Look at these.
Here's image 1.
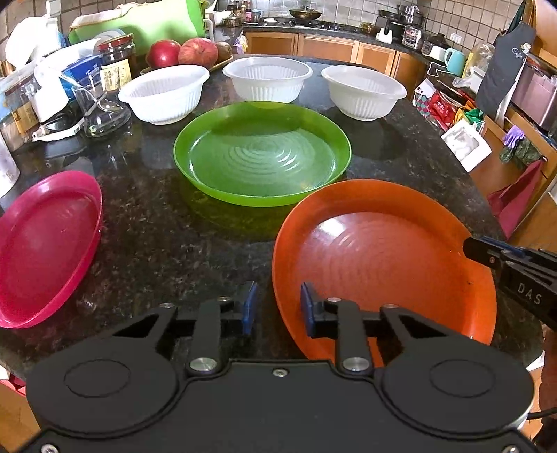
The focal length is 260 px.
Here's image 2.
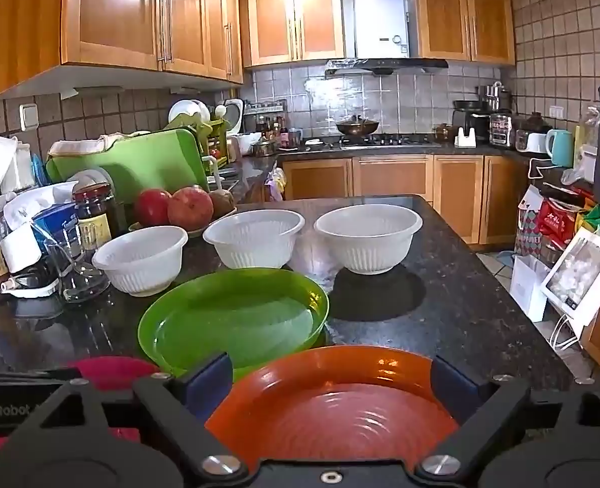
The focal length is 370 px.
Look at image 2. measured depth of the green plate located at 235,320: 358 mm.
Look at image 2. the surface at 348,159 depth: 2572 mm.
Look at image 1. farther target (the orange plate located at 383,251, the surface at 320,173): The surface at 320,173.
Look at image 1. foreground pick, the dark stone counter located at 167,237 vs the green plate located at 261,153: The dark stone counter.
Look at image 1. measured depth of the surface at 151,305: 158 mm.
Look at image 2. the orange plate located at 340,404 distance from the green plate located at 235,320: 155 mm.
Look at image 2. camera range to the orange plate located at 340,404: 237 mm.
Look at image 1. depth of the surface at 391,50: 1940 mm.
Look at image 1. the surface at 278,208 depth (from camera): 220 mm.
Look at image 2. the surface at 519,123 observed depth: 2252 mm.
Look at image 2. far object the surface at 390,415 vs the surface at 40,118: The surface at 40,118.
